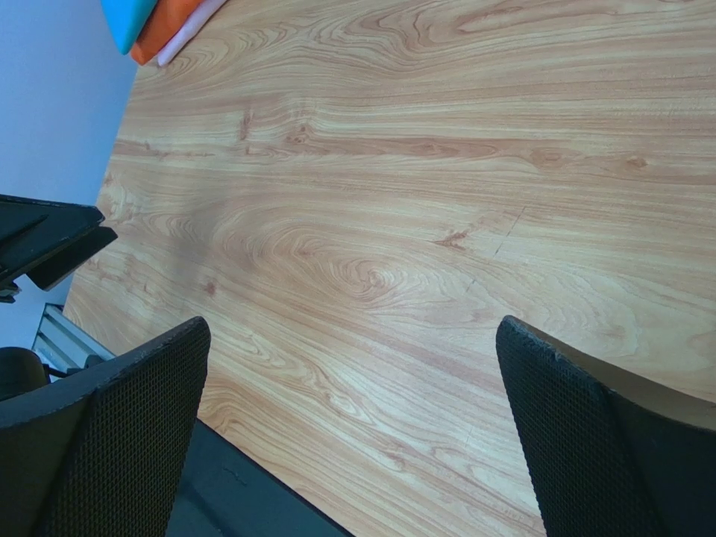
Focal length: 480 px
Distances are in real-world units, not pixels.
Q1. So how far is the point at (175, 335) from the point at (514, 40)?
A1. 29.4cm.

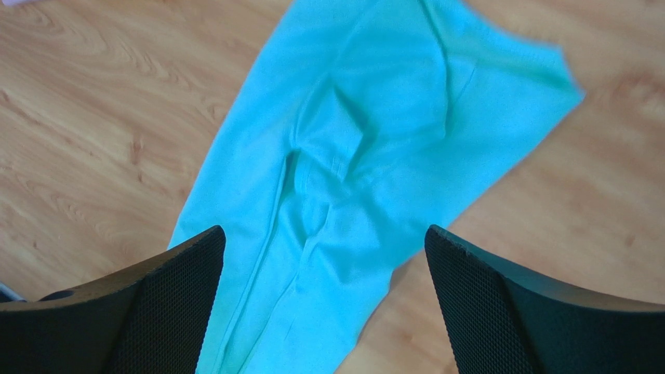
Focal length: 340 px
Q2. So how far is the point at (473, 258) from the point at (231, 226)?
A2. 31.6cm.

